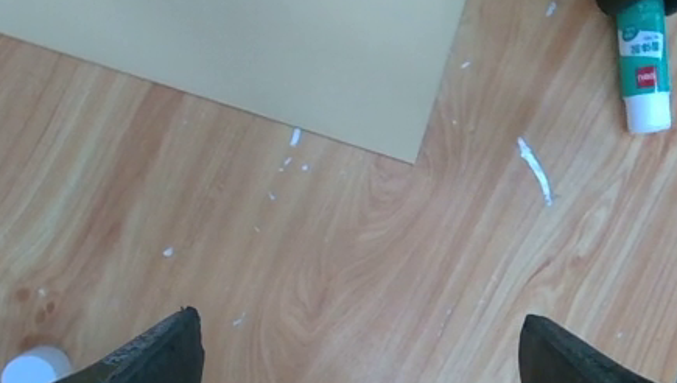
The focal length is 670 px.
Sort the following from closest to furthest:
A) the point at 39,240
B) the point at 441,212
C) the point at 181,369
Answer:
the point at 181,369 < the point at 39,240 < the point at 441,212

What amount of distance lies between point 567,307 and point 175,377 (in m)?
0.221

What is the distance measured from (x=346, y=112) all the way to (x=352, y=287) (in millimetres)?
73

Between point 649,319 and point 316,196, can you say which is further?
point 649,319

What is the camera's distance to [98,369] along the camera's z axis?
10.5 cm

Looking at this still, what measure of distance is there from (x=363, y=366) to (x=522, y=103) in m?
0.134

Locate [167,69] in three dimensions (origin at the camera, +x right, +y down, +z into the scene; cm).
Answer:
(-6.7, -4.8, 27.5)

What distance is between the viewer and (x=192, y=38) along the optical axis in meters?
0.276

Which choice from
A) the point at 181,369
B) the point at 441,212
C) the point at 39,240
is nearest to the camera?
the point at 181,369

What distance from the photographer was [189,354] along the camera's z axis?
0.134 metres

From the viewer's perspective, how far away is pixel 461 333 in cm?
29.1

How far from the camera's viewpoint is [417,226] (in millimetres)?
289

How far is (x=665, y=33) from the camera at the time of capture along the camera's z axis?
0.287 meters

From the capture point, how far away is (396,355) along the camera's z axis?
0.287 m

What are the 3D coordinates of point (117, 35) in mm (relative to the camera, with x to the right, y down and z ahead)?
(-86, -60, 272)

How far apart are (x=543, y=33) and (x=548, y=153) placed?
5.2 cm

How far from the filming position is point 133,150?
0.274 metres

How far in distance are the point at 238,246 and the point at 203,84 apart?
0.067 metres

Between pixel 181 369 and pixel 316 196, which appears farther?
pixel 316 196

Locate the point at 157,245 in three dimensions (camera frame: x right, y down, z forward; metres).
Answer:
(-0.073, 0.022, 0.274)

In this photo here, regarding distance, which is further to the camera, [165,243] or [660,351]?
[660,351]

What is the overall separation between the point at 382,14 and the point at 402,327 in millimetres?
132

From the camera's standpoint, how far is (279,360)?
0.280 metres
